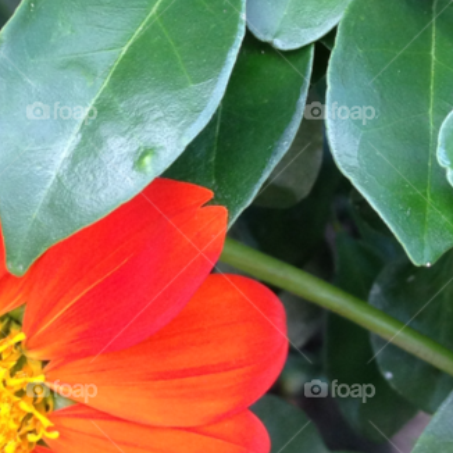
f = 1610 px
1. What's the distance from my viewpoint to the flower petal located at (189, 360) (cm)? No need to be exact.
17
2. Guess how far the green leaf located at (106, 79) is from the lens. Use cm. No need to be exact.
15
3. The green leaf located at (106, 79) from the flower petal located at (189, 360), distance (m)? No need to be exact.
0.04
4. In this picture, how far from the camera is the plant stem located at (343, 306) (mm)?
190
